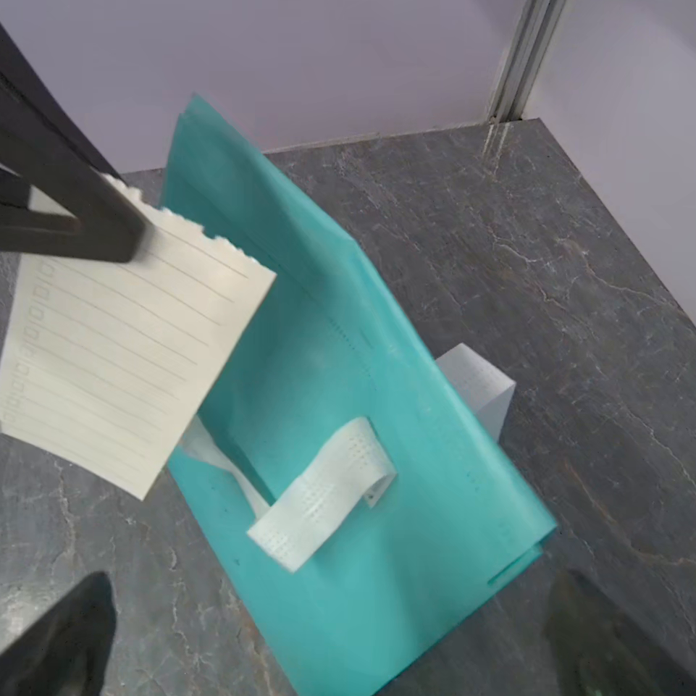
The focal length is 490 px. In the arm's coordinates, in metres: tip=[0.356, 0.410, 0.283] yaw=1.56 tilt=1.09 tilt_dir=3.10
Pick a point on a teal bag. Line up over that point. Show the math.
Teal bag: at (332, 361)
Going straight down, the gripper lands at: (302, 673)
Gap right in the image ≈ 0.003 m
Gap up in the image ≈ 0.087 m
Image right, in the arm's axes = (cos(yaw), sin(yaw)) = (cos(1.56), sin(1.56)) = (0.011, 1.000)
Image up, in the arm's axes = (-sin(yaw), cos(yaw)) = (-1.000, 0.011)
Move = gap right · image right + gap up · image up = 0.003 · (0.011, 1.000) + 0.087 · (-1.000, 0.011) = (-0.087, 0.004) m
Goal = tip + move = (0.356, 0.410) + (-0.087, 0.004) = (0.269, 0.414) m
Length of the move = √((-0.087)² + 0.004²) = 0.087 m
Already lined up (within 0.02 m)? 0.087 ≥ 0.02, so no
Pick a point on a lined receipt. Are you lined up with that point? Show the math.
Lined receipt: at (119, 334)
Going straight down, the gripper lands at: (302, 673)
Gap right in the image ≈ -0.067 m
Gap up in the image ≈ 0.073 m
Image right, in the arm's axes = (cos(yaw), sin(yaw)) = (cos(1.56), sin(1.56)) = (0.011, 1.000)
Image up, in the arm's axes = (-sin(yaw), cos(yaw)) = (-1.000, 0.011)
Move = gap right · image right + gap up · image up = -0.067 · (0.011, 1.000) + 0.073 · (-1.000, 0.011) = (-0.074, -0.066) m
Goal = tip + move = (0.356, 0.410) + (-0.074, -0.066) = (0.282, 0.344) m
Length of the move = √((-0.074)² + (-0.066)²) = 0.099 m
Lined up (within 0.02 m)? 0.099 ≥ 0.02, so no
